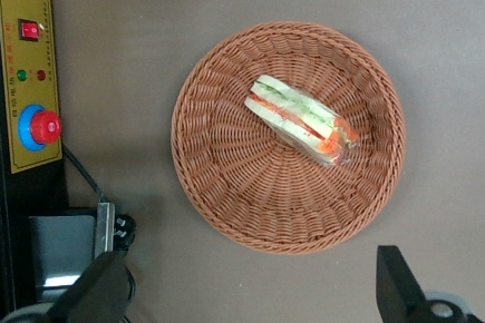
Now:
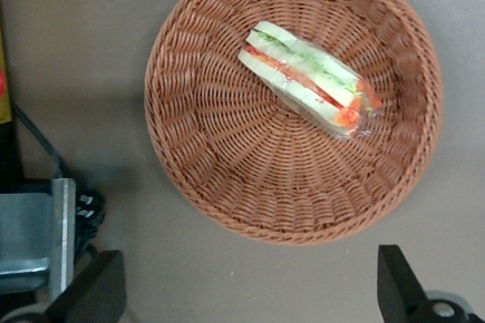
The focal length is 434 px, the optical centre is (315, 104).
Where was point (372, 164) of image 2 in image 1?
[354, 186]
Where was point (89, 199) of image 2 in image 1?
[123, 222]
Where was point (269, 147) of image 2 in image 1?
[270, 175]
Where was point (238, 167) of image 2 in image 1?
[245, 192]
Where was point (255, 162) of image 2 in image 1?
[259, 187]
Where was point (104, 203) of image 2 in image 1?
[134, 225]
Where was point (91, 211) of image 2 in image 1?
[125, 231]
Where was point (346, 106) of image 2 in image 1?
[327, 138]
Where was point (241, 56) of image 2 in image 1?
[247, 102]
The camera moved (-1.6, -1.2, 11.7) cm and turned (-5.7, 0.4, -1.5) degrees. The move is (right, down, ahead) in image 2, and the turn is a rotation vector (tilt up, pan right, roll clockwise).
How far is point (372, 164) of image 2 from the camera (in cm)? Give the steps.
Same point in image 1: (354, 186)
Lens distortion: small
Corrected for the turn = (354, 186) rotated by (5.7, -0.4, 1.5) degrees = (349, 143)
Parallax in x = 349 - 372 = -23 px
Pixels from centre = 349 - 315 = 34 px
Depth = (focal length · move right - pixels from centre · move ahead) / parallax = (434 · (-1.6) - 34 · 11.7) / (-23) = (-694.4 - 397.8) / (-23) = -1092.2 / (-23) = 47.5 cm
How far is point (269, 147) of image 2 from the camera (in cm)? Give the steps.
Same point in image 1: (270, 175)
Lens distortion: small
Corrected for the turn = (270, 175) rotated by (5.7, -0.4, 1.5) degrees = (266, 130)
Parallax in y = 130 - 147 = -17 px
Pixels from centre = 130 - 104 = 26 px
Depth = (focal length · move down - pixels from centre · move ahead) / parallax = (434 · (-1.2) - 26 · 11.7) / (-17) = (-520.8 - 304.2) / (-17) = -825 / (-17) = 48.5 cm
